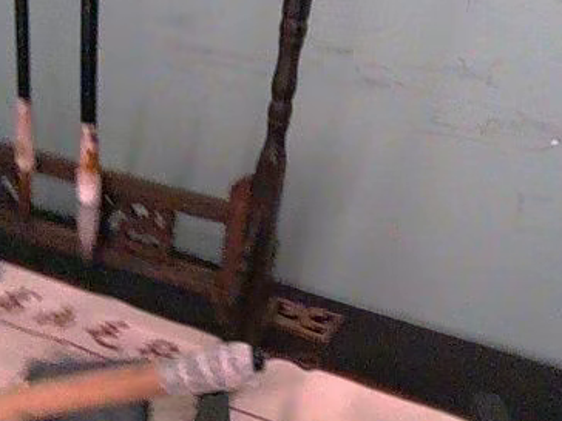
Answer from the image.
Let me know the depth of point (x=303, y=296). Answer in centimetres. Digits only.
45.6
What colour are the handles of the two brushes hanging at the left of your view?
Black
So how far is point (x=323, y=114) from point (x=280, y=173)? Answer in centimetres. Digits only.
11.5
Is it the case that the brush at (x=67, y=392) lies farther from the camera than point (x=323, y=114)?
no
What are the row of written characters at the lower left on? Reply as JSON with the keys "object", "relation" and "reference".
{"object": "written characters", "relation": "on", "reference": "pale sheet"}
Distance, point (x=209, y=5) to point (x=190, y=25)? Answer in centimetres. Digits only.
2.0
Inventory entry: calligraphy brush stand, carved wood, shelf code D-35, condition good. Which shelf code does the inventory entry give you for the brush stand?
D-35
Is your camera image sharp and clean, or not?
No, it is grainy and somewhat blurred.
